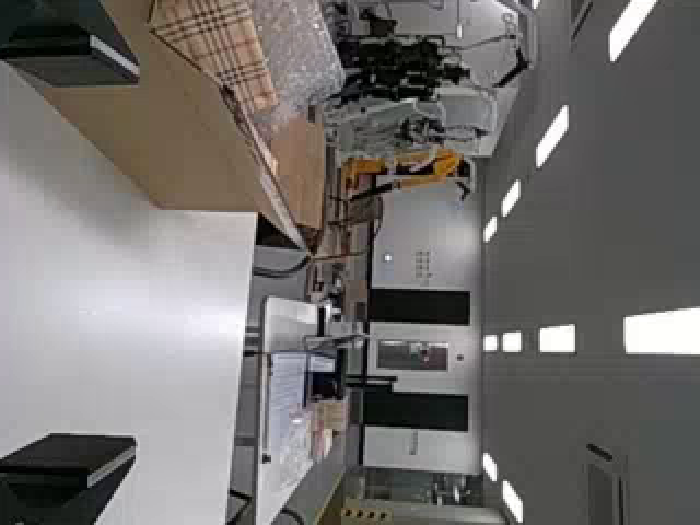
Work out how far pixel 160,300 is from the camera's viewpoint. Reply in plain English.
I'd estimate 0.51 metres.

Find the depth of pixel 386,71. Reply in plain English.
Its depth is about 3.02 metres.

The cardboard box located at 167,132 and pixel 425,79: distance? Reply in plain English. Write N/A for anything that's not in the picture.
They're about 2.89 metres apart.

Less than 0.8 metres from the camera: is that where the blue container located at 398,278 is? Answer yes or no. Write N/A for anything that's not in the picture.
N/A

